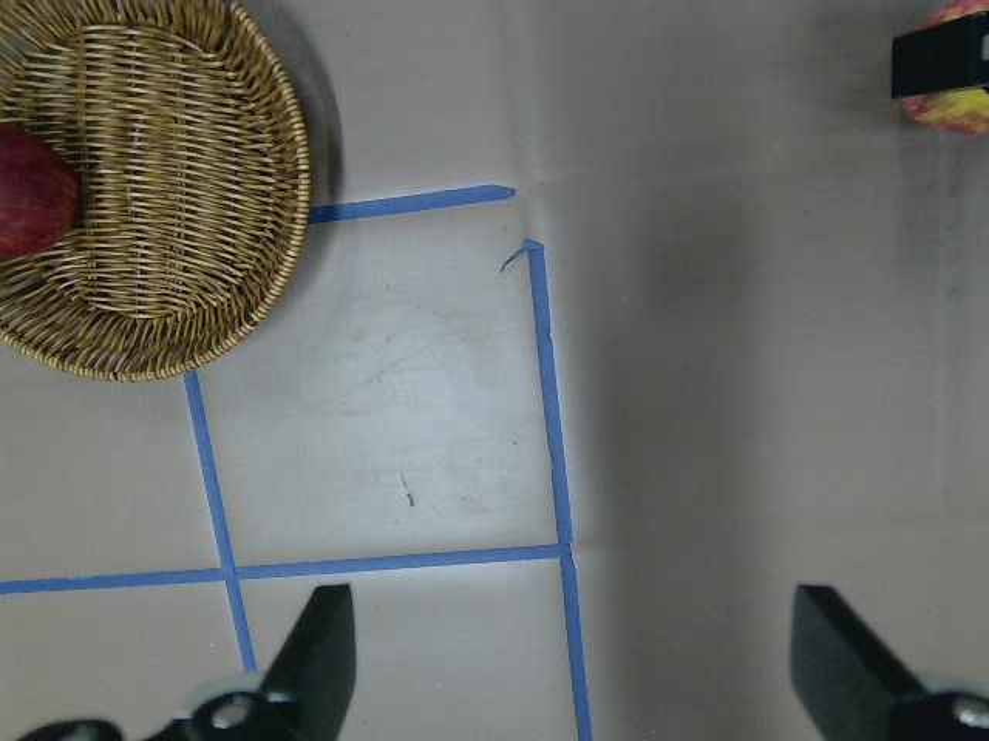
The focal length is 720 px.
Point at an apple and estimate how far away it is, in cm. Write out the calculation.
Location: (39, 189)
Edge pixels: (39, 139), (39, 250)
Size in the image = 250 − 139 = 111 px
Actual size ≈ 6.3 cm
Depth = focal length × actual size / size in the image = 720 × 6.3 / 111 = 40.9 cm
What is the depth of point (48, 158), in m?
0.414
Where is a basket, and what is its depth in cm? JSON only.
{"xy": [166, 101], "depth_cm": 43.5}
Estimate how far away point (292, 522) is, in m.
0.498
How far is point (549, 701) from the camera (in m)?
0.514
